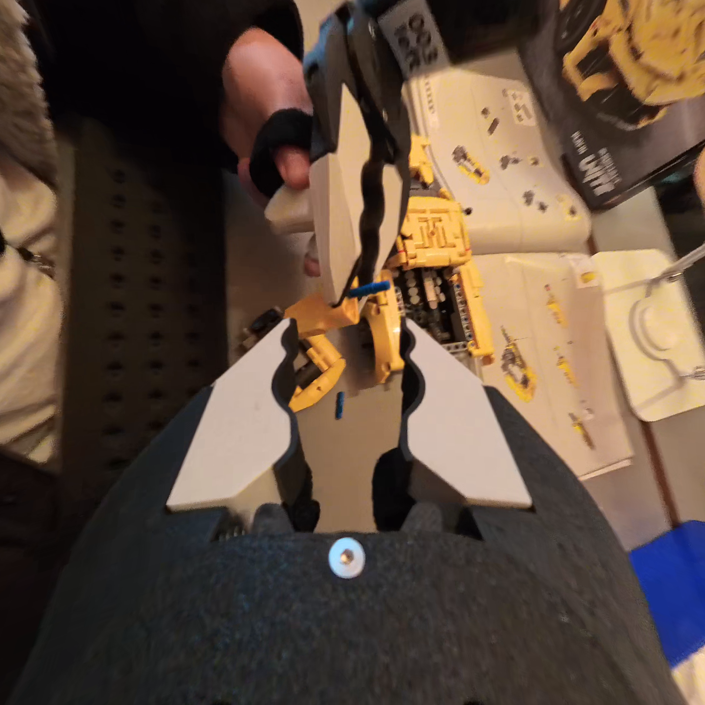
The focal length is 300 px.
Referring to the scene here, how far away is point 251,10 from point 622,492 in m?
0.552

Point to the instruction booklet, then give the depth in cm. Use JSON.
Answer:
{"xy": [534, 342], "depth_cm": 34.1}

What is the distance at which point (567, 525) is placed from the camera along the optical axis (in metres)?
0.058

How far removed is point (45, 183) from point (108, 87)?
88mm

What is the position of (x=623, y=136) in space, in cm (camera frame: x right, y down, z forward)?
(32.9, -26.3, 36.0)

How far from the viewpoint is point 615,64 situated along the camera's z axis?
0.348 meters

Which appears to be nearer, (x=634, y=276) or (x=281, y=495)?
(x=281, y=495)

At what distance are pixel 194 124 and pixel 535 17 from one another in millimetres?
239

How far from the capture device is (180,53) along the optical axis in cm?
19.4

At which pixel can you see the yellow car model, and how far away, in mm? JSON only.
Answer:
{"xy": [431, 281], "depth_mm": 267}

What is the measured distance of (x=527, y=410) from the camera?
326mm

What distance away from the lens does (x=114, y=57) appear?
0.204 metres

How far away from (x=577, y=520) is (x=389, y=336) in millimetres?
192

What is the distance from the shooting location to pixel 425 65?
17.6 centimetres

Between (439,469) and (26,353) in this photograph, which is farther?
(26,353)

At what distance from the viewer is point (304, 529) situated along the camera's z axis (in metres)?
0.240

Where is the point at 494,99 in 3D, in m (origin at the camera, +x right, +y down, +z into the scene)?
(0.191, -0.340, 0.400)

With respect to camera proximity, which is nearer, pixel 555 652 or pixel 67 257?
pixel 555 652

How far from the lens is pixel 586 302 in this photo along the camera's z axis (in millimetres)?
355
